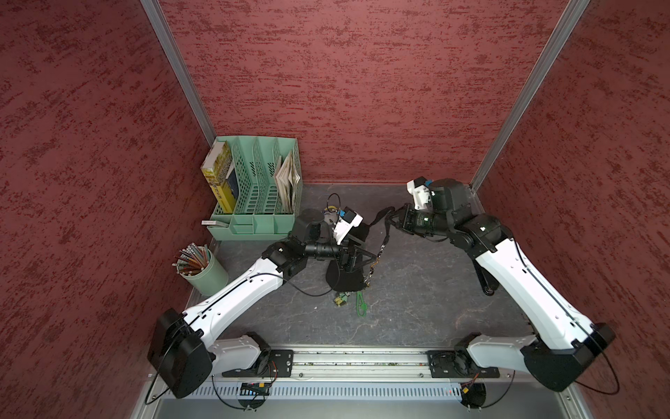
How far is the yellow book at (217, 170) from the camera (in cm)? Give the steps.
Real size ≈ 23.4 cm
Edges: (215, 140), (219, 200)
Size in the image = √((219 − 215)² + (200 − 140)²) = 60 px
Focal length ≈ 250 px
Depth = focal length × real size ÷ size in the image = 250 × 23.4 ÷ 60 = 97.5 cm
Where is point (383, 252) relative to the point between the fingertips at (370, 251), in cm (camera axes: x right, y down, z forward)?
4.3, 1.1, 4.0
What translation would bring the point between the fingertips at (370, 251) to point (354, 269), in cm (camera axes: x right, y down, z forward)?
-4.8, 3.3, -6.5
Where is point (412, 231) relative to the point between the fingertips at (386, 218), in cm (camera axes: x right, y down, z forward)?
4.9, 2.8, -8.6
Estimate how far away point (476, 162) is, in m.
1.173
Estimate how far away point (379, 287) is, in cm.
91.1
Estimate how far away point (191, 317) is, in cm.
42.4
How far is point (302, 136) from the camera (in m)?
1.059
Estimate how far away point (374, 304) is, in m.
0.871
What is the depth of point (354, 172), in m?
1.218
